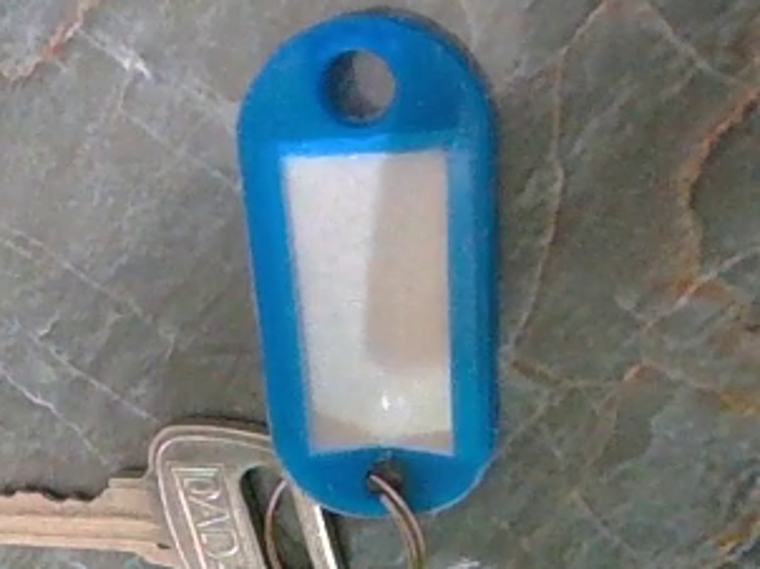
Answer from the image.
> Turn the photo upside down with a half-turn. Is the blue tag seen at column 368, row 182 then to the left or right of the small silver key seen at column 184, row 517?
Left.
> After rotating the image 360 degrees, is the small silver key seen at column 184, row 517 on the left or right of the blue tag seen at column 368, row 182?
Left.
